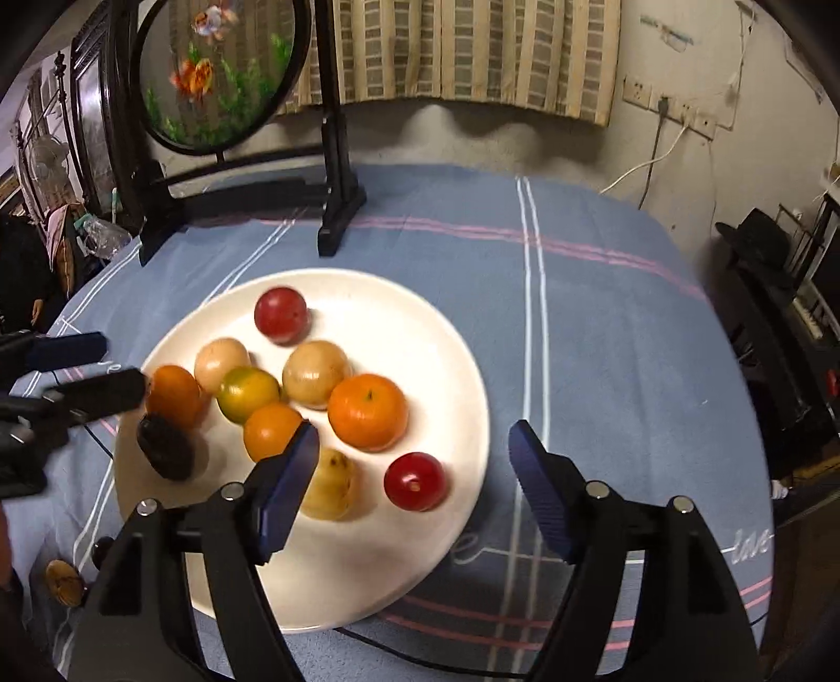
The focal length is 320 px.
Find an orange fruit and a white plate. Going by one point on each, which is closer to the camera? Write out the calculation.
Orange fruit: pixel (366, 408), depth: about 16.3 cm
White plate: pixel (334, 574), depth: about 12.9 cm
Depths: 12.9 < 16.3
Closer: white plate
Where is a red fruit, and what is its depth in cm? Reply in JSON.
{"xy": [281, 313], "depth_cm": 21.6}
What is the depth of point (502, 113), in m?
0.715
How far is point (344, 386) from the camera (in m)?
0.174
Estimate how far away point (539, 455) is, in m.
0.090
